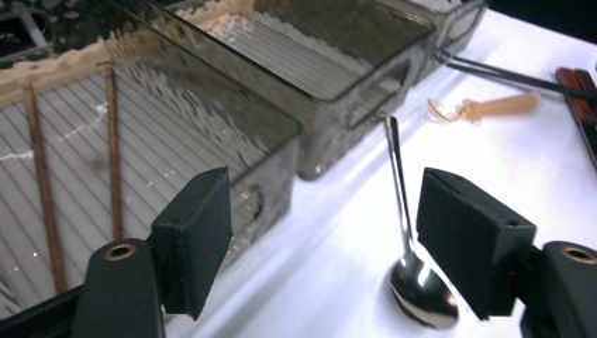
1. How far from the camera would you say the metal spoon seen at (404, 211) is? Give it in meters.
0.226 meters or so.
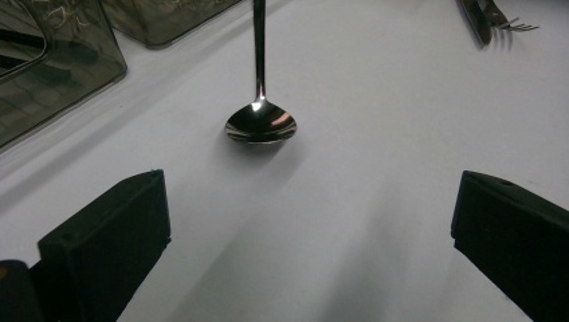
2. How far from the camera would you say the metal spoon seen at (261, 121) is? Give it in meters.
0.145 meters or so.
